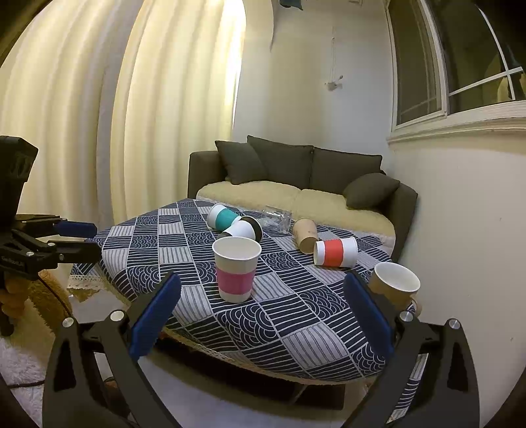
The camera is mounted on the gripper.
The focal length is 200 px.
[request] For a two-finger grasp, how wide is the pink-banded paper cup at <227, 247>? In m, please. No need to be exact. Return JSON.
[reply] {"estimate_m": 0.06}
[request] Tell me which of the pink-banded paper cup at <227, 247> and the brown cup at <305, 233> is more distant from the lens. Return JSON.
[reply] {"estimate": "brown cup"}
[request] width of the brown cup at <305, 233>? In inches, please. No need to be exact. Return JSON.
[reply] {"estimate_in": 2}
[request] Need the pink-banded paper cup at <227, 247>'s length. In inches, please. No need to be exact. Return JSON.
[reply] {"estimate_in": 4}
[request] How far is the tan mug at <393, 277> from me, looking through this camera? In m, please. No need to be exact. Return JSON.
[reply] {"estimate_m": 0.33}
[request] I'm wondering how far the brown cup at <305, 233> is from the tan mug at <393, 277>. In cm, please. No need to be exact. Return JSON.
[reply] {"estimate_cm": 24}
